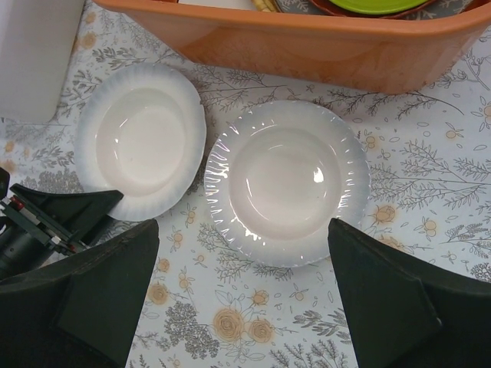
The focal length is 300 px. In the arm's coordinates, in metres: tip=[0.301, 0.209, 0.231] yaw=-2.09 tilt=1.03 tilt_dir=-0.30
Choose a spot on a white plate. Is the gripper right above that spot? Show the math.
White plate: pixel (287, 170)
Spot straight below the gripper: (304, 225)
Error right in the image: about -0.020 m
Error up in the image: about 0.063 m
Image right, in the arm's axes = (cos(yaw), sin(yaw)) = (cos(-2.09), sin(-2.09)) = (-0.496, -0.868)
Image up, in the arm's axes = (-sin(yaw), cos(yaw)) = (0.868, -0.496)
Move = error right * image right + error up * image up = -0.020 * (-0.496, -0.868) + 0.063 * (0.868, -0.496) = (0.065, -0.014) m
New position = tip + move = (0.301, 0.209) + (0.065, -0.014) = (0.366, 0.195) m
Length of the move = sqrt(0.065^2 + (-0.014)^2) = 0.066 m
Lined up (within 0.02 m)? 0.066 >= 0.02, so no
